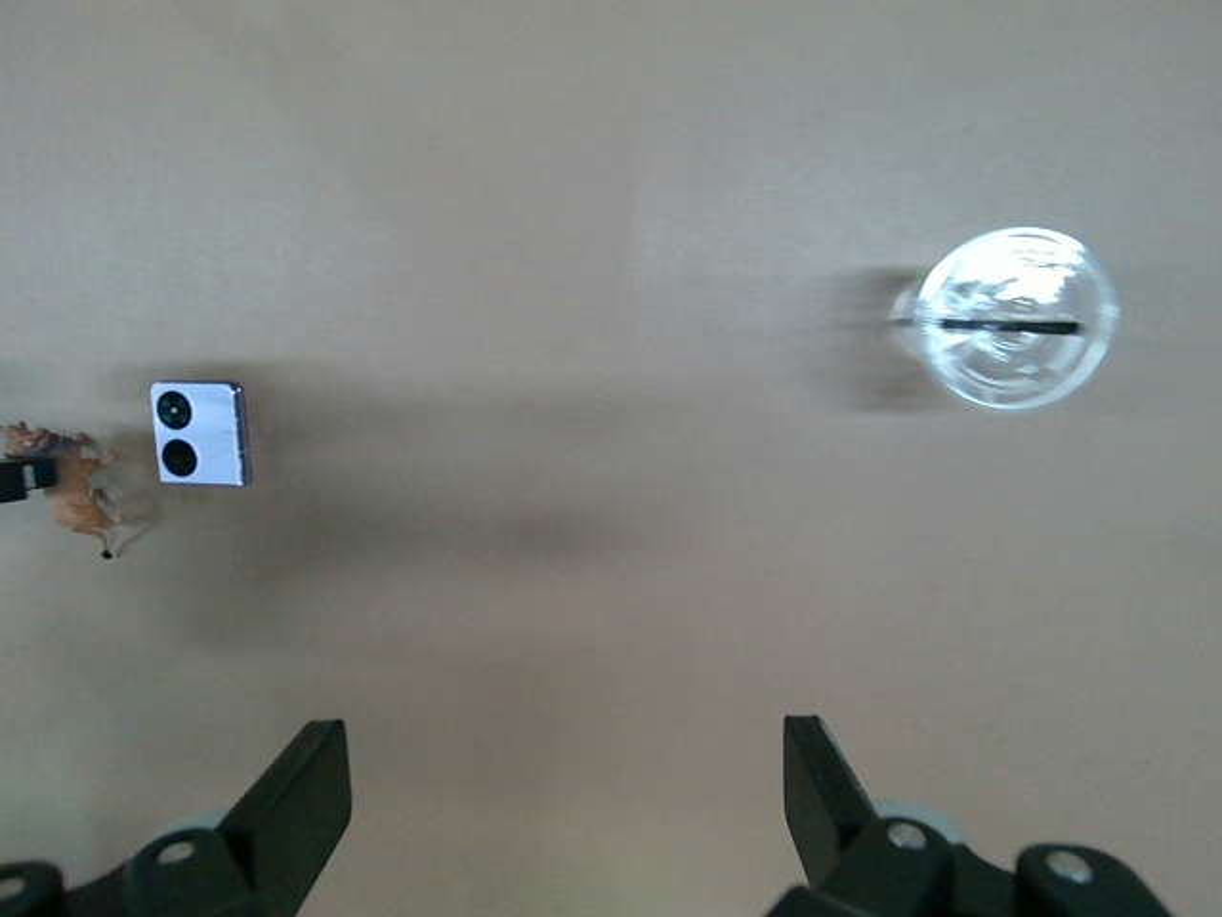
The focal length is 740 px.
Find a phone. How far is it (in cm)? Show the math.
Pixel: (197, 415)
Edges: (200, 381), (200, 484)
Span in the image = 484 − 381 = 103 px
Actual span ≈ 8.6 cm
Distance = focal length × actual span / span in the image = 740 × 8.6 / 103 = 61.8 cm
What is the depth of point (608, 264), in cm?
55.0
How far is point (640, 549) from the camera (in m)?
0.590
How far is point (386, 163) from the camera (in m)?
0.558
